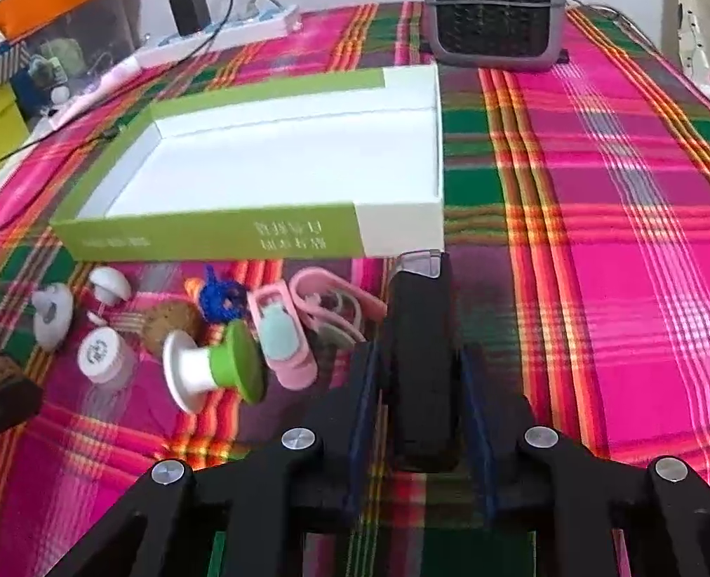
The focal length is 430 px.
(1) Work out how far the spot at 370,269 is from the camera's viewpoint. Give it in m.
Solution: 0.204 metres
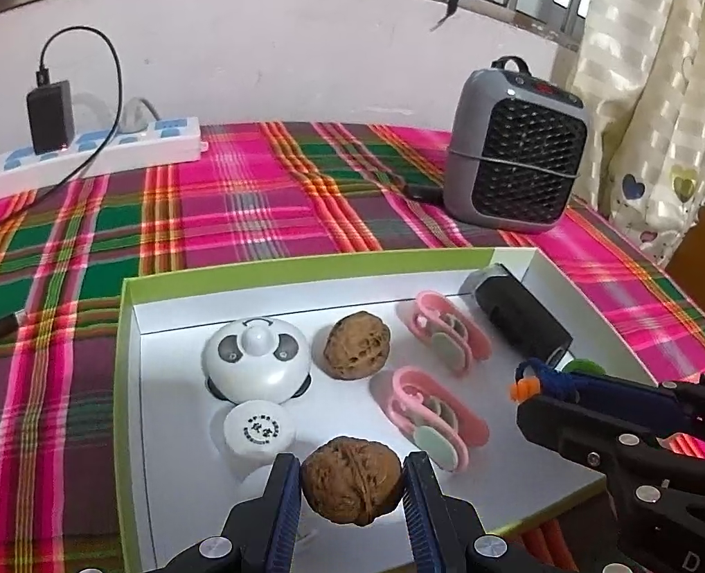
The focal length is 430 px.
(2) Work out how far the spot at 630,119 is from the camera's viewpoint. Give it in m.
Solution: 0.615 metres
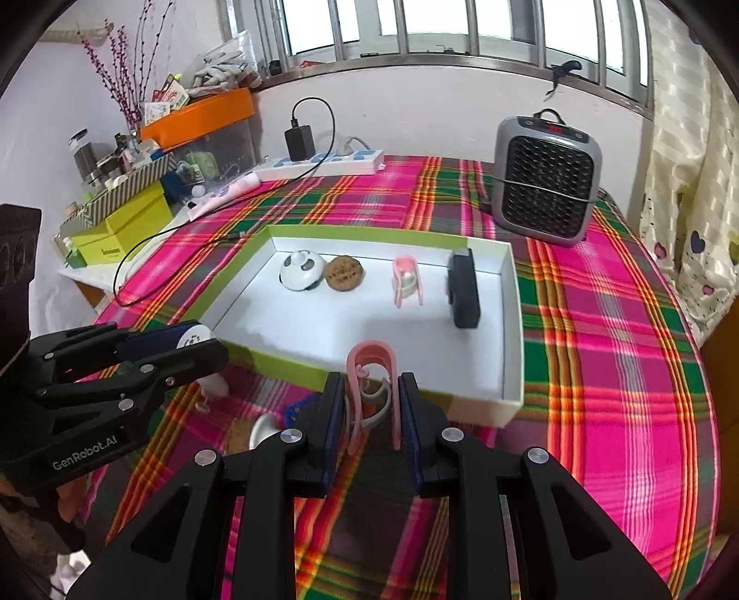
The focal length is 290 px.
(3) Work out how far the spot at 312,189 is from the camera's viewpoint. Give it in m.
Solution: 0.418 metres
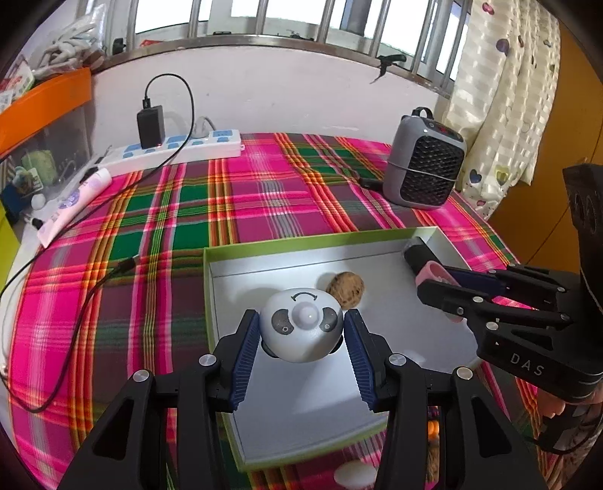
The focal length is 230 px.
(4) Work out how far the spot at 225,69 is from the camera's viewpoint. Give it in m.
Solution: 0.341 metres
